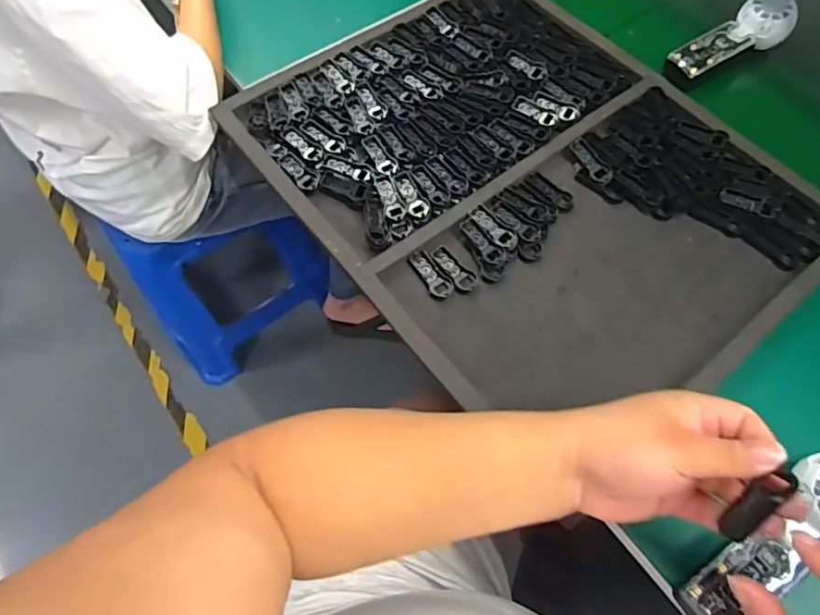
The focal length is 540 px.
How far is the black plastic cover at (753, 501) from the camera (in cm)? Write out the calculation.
Opposite edges: (790, 470), (724, 537)
True span ~ 5.6 cm
Span in pixels = sqrt((790 - 724)**2 + (537 - 470)**2) = 94 px
Depth = focal length * true span / span in pixels = 540 * 5.6 / 94 = 32.2 cm
